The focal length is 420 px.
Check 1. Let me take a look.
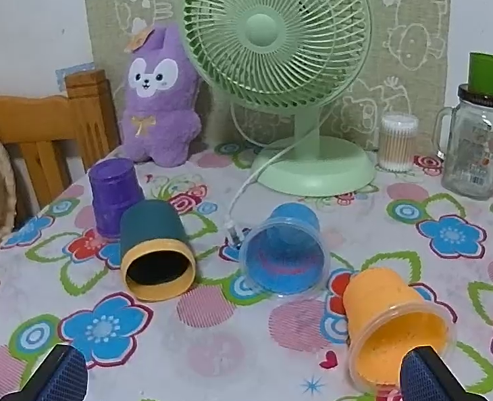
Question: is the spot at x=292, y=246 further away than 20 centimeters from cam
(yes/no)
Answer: yes

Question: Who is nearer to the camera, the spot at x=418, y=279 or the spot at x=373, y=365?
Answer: the spot at x=373, y=365

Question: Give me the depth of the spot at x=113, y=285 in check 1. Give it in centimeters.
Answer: 39.1 centimeters

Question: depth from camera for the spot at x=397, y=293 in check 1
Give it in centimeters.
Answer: 26.4 centimeters

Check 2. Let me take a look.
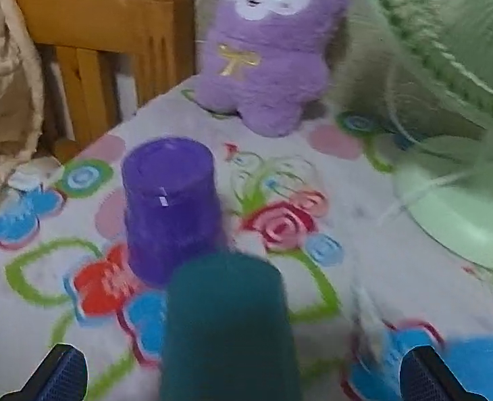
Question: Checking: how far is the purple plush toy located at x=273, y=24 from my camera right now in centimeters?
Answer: 34.6 centimeters

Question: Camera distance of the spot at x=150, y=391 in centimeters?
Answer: 20.5 centimeters

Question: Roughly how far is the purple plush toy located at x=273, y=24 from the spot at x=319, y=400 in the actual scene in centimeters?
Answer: 30.0 centimeters

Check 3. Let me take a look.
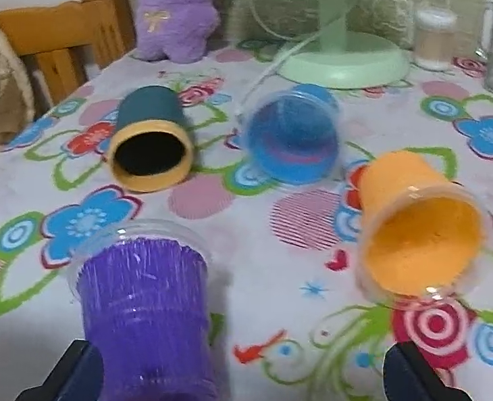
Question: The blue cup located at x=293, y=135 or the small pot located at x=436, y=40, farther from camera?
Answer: the small pot

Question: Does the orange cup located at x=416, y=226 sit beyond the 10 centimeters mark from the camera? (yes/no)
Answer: yes

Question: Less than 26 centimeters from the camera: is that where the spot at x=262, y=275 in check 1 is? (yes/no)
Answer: no

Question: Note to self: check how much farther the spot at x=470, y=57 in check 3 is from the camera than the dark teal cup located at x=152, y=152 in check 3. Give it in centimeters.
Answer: 14.7 centimeters

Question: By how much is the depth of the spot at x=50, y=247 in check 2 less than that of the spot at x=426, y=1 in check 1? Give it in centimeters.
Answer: 24.4 centimeters

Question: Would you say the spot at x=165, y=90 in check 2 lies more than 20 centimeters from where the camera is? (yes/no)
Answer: yes

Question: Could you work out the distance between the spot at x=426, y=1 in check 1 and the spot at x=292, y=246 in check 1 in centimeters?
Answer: 42.5 centimeters

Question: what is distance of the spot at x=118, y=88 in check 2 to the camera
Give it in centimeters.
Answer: 59.6 centimeters

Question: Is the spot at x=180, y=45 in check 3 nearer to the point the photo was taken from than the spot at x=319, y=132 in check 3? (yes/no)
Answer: no

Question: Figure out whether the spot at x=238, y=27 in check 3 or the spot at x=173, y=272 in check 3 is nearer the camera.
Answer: the spot at x=173, y=272 in check 3

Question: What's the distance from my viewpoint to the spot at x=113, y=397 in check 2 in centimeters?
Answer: 20.0 centimeters

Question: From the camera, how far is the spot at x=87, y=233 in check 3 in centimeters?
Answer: 30.3 centimeters

